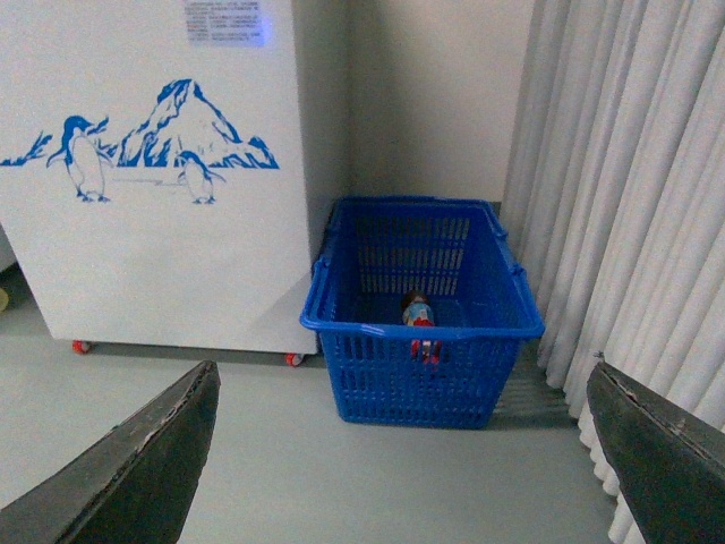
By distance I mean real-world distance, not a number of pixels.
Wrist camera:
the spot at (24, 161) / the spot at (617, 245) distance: 890mm
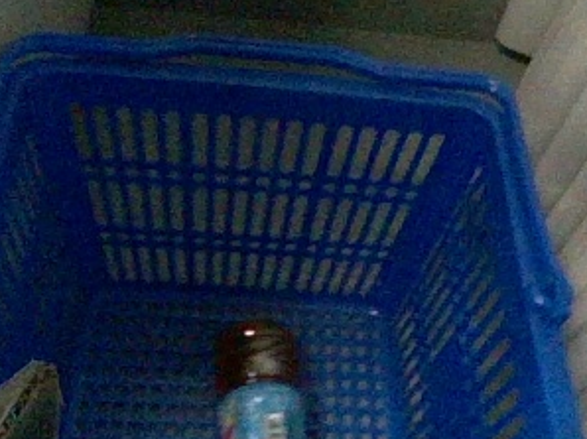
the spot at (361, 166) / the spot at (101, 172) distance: 180mm
